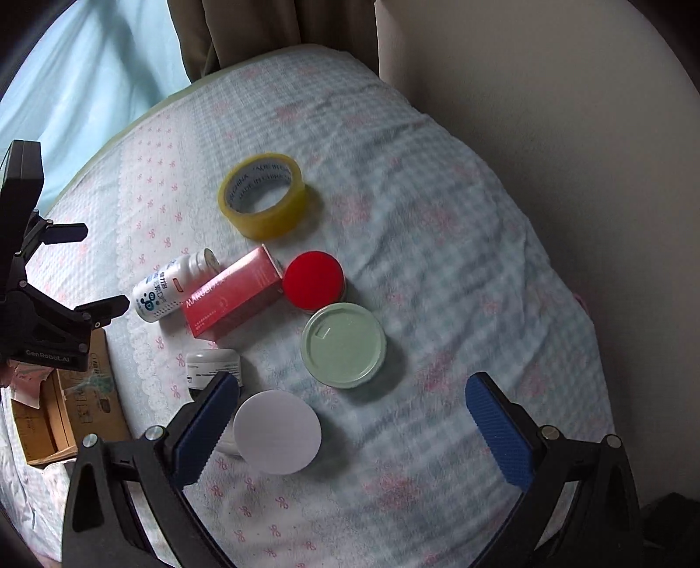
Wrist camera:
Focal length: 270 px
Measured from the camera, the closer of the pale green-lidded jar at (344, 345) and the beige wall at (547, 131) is the pale green-lidded jar.
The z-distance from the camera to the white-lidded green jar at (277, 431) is eighteen centimetres.
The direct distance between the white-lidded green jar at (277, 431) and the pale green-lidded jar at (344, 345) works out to nine centimetres.
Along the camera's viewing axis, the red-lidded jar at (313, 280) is twenty-two centimetres out.
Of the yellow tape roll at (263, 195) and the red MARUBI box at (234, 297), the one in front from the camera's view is the red MARUBI box.
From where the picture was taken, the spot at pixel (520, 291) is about twenty-five centimetres away.
